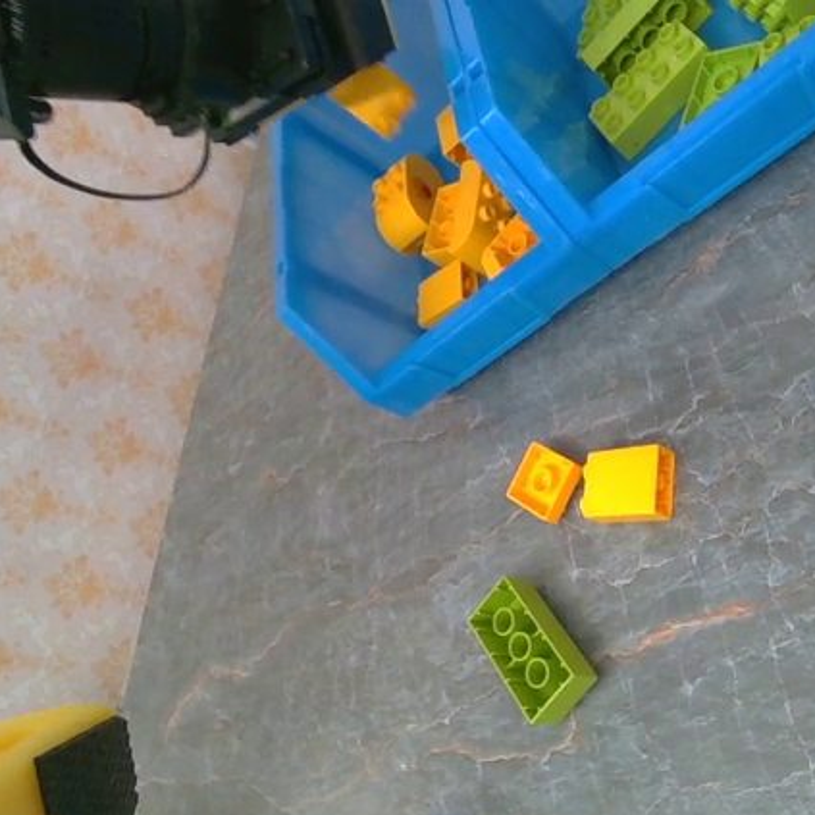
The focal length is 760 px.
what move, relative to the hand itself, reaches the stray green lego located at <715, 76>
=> 10.5 cm to the right, 8.0 cm up and 34.0 cm forward.
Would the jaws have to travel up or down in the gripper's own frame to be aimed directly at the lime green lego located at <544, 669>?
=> It's down in the gripper's frame.
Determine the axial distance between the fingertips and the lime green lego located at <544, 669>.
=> Around 19.9 cm forward.
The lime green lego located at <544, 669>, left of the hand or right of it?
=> The answer is right.
